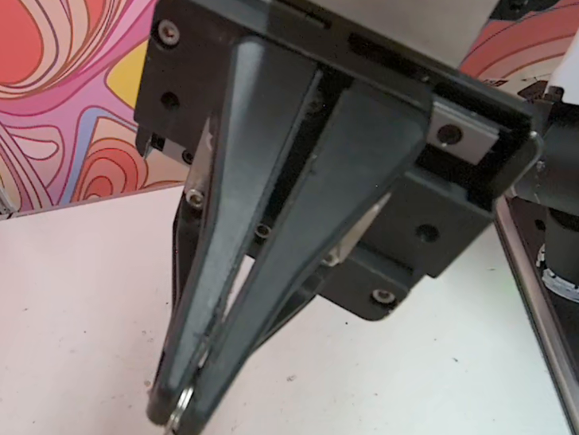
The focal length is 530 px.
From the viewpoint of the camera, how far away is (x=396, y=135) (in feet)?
0.421

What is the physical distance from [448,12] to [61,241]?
0.682 m

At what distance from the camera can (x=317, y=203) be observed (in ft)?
0.384

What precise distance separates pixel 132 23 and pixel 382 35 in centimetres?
62.3

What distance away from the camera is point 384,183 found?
0.124 meters

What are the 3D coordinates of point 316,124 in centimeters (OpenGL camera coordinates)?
(0.5, 2.1, -13.5)

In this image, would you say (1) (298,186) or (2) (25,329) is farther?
(2) (25,329)

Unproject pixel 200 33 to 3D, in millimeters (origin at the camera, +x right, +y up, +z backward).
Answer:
(-24, 44, -135)

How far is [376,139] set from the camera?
126 millimetres

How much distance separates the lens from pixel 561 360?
446mm

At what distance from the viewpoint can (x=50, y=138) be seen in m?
0.796

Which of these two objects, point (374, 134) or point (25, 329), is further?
point (25, 329)

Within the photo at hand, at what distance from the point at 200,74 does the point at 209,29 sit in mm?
14

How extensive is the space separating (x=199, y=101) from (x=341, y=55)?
4.1 centimetres

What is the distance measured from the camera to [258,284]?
0.107 m

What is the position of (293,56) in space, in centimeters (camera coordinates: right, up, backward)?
(0.0, 3.5, -12.9)

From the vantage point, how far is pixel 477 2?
134mm

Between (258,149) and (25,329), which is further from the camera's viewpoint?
(25,329)

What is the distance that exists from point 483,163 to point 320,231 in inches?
2.39

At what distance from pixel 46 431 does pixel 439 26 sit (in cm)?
48.3

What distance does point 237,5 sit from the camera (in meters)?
0.135
